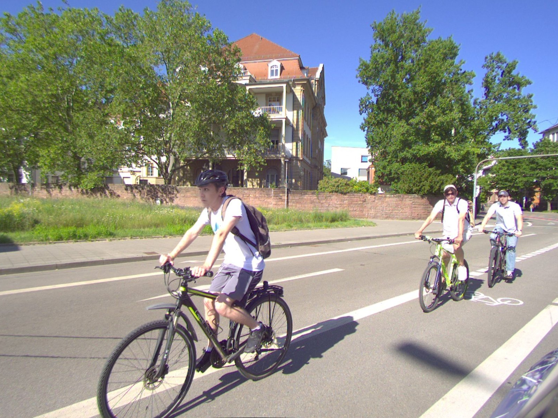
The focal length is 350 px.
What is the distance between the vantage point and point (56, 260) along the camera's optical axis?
7.72 m

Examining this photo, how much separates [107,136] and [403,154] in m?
26.7

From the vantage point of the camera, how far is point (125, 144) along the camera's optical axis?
105ft

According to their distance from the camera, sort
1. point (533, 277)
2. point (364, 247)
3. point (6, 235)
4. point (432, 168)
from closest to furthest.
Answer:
point (533, 277)
point (6, 235)
point (364, 247)
point (432, 168)

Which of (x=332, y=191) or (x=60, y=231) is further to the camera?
(x=332, y=191)

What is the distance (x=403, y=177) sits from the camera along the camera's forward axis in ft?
110

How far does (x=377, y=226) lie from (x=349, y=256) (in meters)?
11.4

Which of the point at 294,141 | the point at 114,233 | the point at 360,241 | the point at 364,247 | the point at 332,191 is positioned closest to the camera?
the point at 114,233

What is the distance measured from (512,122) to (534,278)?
2907cm

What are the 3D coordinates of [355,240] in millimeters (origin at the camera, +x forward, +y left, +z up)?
(15124, -3258, -1290)

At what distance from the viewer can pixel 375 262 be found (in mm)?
9399

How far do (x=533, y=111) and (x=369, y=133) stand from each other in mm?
14752

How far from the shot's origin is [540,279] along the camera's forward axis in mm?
7627

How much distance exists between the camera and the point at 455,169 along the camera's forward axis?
109 feet

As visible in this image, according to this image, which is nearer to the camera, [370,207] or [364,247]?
[364,247]

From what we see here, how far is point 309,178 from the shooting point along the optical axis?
5213 cm

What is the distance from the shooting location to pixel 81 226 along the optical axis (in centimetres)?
1197

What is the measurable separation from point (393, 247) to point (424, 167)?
74.5 feet

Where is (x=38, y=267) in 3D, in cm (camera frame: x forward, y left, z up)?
(720, 523, -123)

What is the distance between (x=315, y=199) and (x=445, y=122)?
540 inches

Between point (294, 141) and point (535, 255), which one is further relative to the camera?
point (294, 141)

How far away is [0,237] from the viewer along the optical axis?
9299 mm

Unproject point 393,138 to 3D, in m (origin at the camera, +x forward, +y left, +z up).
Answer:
(40.12, -12.87, 7.73)
